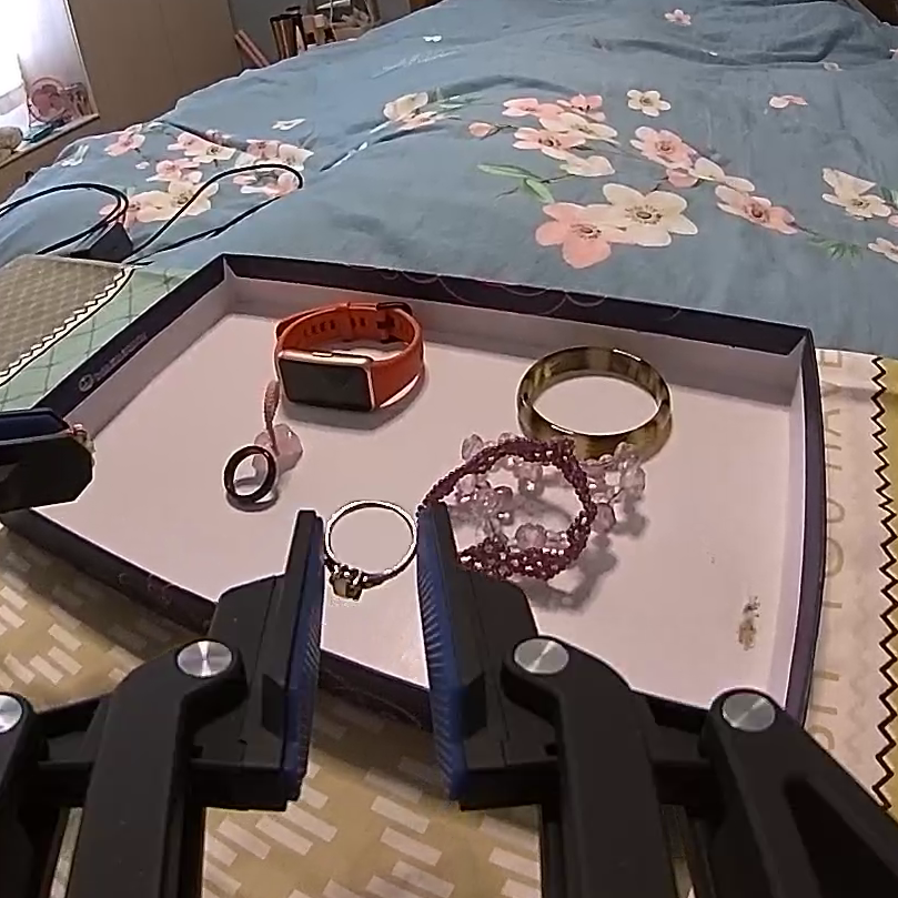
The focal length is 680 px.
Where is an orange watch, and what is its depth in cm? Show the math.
Pixel: (315, 379)
Edges: (274, 359), (423, 355)
Apparent span = sqrt((423 - 274)**2 + (359 - 355)**2) = 149 px
Actual span ~ 6.2 cm
Distance from the camera = focal length * actual span / apparent span = 680 * 6.2 / 149 = 28.3 cm
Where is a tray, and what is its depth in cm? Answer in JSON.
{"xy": [728, 544], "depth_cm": 19.6}
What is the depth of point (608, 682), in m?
0.07
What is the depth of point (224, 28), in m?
2.70
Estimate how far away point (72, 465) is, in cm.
16.4
